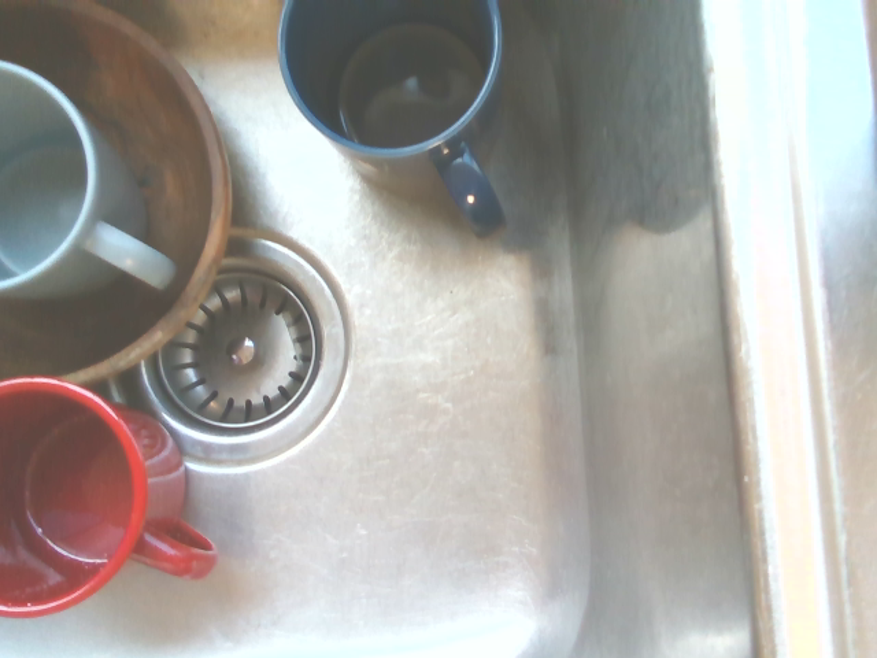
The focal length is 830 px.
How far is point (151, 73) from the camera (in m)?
0.37
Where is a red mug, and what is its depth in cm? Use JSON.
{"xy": [92, 472], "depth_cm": 37.3}
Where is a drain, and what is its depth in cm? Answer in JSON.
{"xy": [239, 366], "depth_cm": 39.1}
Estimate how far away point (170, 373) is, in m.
0.39
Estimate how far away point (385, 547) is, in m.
0.38
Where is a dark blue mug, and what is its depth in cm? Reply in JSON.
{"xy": [378, 71], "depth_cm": 38.5}
